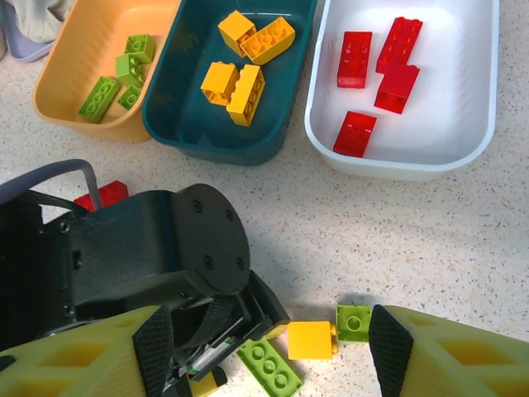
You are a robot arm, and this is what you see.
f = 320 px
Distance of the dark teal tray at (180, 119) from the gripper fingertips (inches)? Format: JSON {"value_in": 14.2}
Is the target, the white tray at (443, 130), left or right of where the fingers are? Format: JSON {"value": "right"}
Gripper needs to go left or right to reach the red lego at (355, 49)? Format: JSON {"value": "right"}
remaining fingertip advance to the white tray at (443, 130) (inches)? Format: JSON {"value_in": 10.7}
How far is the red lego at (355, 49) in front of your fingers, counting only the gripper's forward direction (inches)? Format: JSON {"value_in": 13.2}
